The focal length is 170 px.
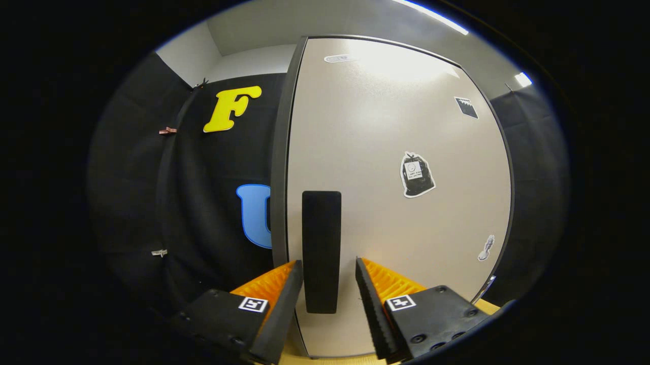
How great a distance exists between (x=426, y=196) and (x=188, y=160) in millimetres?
846

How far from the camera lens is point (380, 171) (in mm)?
145

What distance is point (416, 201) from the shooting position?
140 mm

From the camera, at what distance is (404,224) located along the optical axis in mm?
138

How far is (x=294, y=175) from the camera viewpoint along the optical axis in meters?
0.147

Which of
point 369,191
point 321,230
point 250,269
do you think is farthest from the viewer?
point 250,269

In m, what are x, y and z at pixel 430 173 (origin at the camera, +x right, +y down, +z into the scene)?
(0.107, -0.015, 0.143)

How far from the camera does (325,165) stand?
0.147m

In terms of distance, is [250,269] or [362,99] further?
[250,269]

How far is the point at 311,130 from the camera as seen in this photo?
0.152 m

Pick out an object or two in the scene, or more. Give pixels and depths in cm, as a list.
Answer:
- closed cabinet door (395, 127): 15.0 cm

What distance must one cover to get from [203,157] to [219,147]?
0.297ft

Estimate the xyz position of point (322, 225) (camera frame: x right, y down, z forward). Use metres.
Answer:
(-0.003, 0.032, 0.113)

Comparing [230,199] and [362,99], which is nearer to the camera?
[362,99]

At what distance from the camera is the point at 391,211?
0.140 meters

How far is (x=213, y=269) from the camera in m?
0.482

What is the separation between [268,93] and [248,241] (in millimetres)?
761

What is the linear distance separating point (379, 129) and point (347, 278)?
0.168 metres
